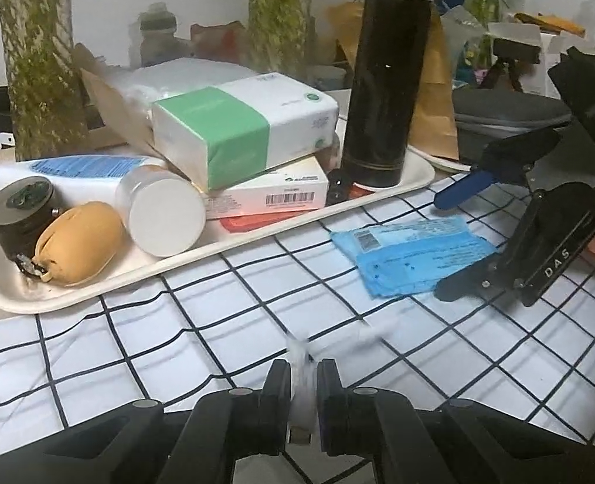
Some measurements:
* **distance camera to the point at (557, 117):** 0.46 m
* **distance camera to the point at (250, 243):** 0.33 m
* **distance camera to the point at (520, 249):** 0.25 m
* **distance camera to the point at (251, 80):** 0.37 m
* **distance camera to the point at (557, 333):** 0.27 m
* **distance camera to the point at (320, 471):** 0.18 m
